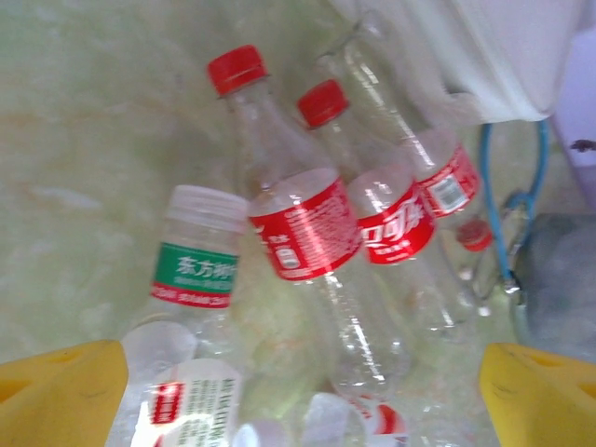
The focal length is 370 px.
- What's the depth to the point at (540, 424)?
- The camera is 7.2 centimeters from the point at (540, 424).
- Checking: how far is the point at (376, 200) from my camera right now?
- 24.2 centimeters from the camera.
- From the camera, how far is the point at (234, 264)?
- The depth is 18.6 centimeters.
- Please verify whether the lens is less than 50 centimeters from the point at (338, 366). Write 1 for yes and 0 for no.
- 1
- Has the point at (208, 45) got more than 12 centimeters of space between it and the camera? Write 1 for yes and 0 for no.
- 1
